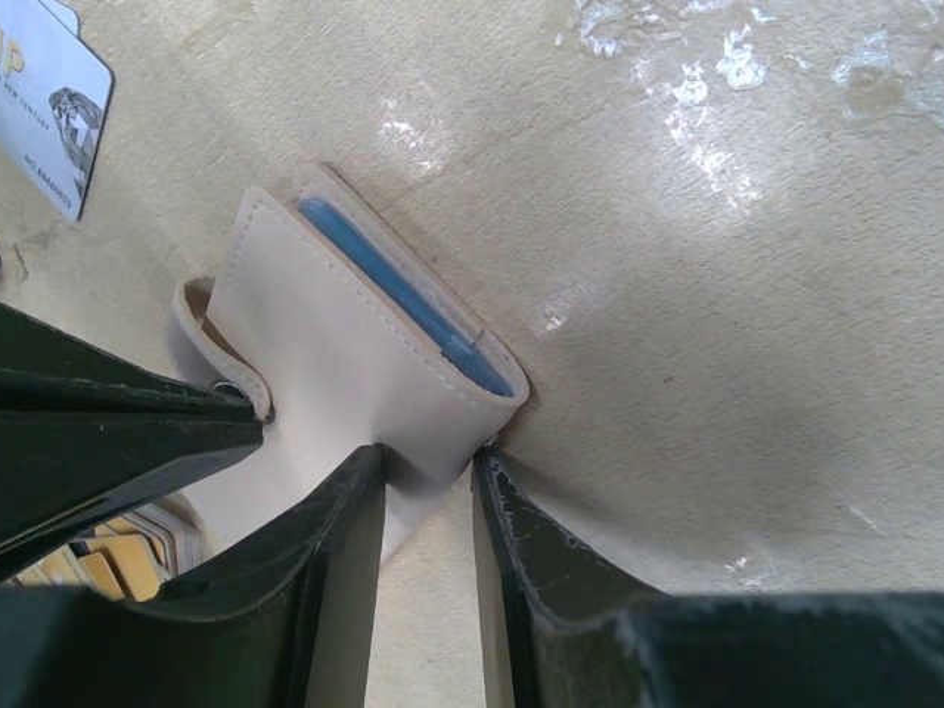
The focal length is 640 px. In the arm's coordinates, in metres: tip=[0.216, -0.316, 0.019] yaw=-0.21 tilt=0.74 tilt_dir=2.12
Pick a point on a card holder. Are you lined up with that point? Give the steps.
Card holder: at (301, 332)
Going straight down, the gripper lands at: (427, 463)
Offset right in the picture ≈ -0.031 m
Offset up in the picture ≈ 0.029 m
Picture right, in the arm's axes = (cos(yaw), sin(yaw)) = (cos(-0.21), sin(-0.21)) = (0.978, -0.208)
Picture up, in the arm's axes = (-sin(yaw), cos(yaw)) = (0.208, 0.978)
Move = offset right · picture right + offset up · picture up = -0.031 · (0.978, -0.208) + 0.029 · (0.208, 0.978) = (-0.024, 0.035) m
Target = tip + move = (0.216, -0.316) + (-0.024, 0.035) = (0.192, -0.281) m
Distance to move = √((-0.024)² + 0.035²) = 0.042 m
Lined up (within 0.02 m)? 0.042 ≥ 0.02, so no
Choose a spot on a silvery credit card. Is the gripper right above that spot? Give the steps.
Silvery credit card: at (11, 70)
Going straight down, the gripper lands at: (427, 463)
Offset right in the picture ≈ -0.157 m
Offset up in the picture ≈ 0.092 m
Picture right, in the arm's axes = (cos(yaw), sin(yaw)) = (cos(-0.21), sin(-0.21)) = (0.978, -0.208)
Picture up, in the arm's axes = (-sin(yaw), cos(yaw)) = (0.208, 0.978)
Move = offset right · picture right + offset up · picture up = -0.157 · (0.978, -0.208) + 0.092 · (0.208, 0.978) = (-0.134, 0.123) m
Target = tip + move = (0.216, -0.316) + (-0.134, 0.123) = (0.082, -0.193) m
Distance to move = √((-0.134)² + 0.123²) = 0.182 m
Lined up (within 0.02 m)? 0.182 ≥ 0.02, so no
